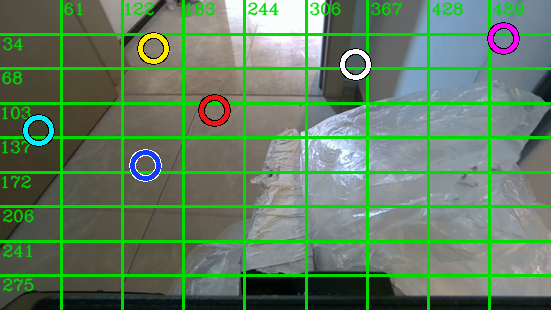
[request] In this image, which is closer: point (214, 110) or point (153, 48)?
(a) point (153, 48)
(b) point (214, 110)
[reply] (b) point (214, 110)
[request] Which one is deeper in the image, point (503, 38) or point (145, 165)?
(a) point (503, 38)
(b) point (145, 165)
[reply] (b) point (145, 165)
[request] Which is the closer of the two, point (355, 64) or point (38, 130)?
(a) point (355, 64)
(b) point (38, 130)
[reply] (b) point (38, 130)
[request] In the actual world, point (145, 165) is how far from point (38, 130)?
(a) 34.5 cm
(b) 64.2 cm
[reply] (a) 34.5 cm
